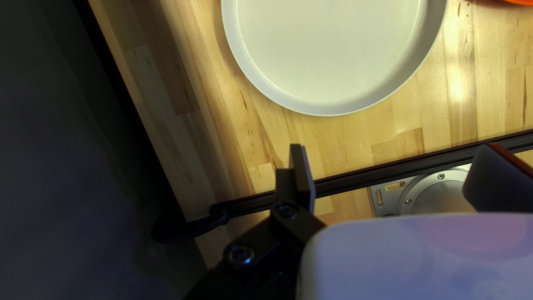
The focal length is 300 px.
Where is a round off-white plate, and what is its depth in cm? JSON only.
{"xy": [328, 53], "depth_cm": 36.1}
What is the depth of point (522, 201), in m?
0.116
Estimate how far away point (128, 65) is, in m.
0.377
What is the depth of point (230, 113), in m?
0.396
